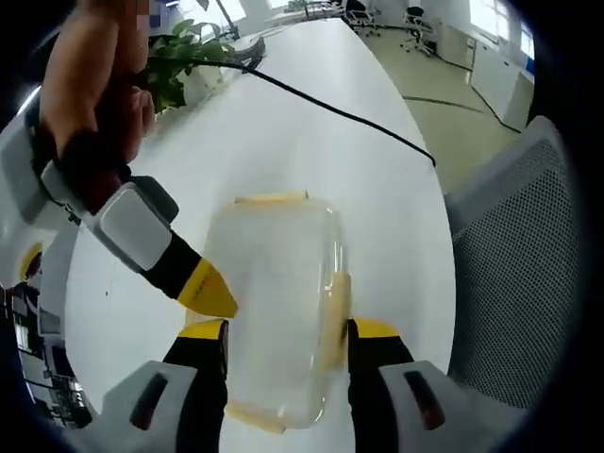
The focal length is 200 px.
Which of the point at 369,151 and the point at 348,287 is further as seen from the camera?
the point at 369,151

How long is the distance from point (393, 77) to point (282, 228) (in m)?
2.345

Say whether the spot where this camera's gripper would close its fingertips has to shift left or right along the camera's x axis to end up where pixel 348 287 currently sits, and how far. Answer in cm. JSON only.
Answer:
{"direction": "right", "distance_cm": 5.1}

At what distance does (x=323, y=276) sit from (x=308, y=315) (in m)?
0.043

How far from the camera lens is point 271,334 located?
18.3 centimetres

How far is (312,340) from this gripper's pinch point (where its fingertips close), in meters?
0.077

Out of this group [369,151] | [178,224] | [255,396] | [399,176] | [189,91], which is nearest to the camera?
[255,396]

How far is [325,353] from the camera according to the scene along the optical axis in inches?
6.41

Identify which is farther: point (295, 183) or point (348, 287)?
point (295, 183)

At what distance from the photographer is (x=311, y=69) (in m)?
0.388

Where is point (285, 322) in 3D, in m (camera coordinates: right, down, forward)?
(-0.011, 0.095, 0.185)

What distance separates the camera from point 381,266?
18.3 cm

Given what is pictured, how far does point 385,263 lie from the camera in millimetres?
183

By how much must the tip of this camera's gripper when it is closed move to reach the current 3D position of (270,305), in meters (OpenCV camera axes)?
(-0.025, 0.030, 0.072)

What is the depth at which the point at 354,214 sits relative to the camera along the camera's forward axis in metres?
0.212

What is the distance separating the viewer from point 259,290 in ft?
0.675

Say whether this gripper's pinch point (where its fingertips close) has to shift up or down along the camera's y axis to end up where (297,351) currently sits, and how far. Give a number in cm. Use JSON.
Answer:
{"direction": "down", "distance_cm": 7.1}

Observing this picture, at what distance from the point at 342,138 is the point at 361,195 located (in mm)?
102

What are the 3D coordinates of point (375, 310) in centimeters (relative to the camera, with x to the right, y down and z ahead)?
(7.4, 7.8, 16.8)

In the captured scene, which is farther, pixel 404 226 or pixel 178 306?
pixel 178 306

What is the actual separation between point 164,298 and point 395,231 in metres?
0.317

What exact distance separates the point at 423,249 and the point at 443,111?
1.919 m

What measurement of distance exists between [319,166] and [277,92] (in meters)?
0.255

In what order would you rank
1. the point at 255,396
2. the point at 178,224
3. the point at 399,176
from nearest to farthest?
1. the point at 255,396
2. the point at 399,176
3. the point at 178,224

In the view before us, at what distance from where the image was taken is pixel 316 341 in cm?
17.0

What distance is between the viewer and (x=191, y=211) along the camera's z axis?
0.281 metres

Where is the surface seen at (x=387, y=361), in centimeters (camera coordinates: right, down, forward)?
(3.5, 5.2, 5.9)
